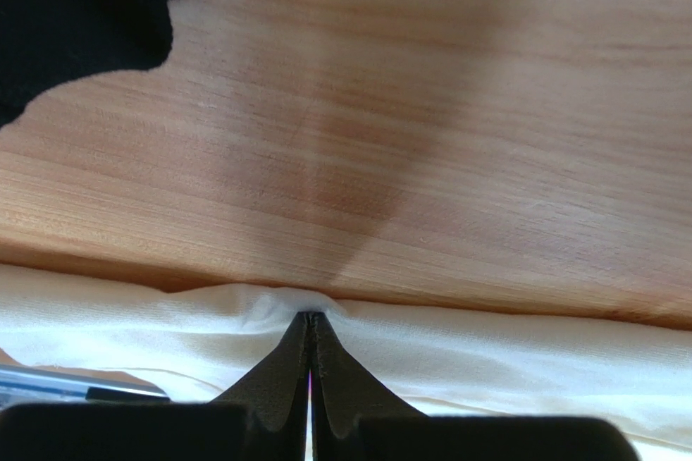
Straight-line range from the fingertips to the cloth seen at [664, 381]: 11.3 cm.
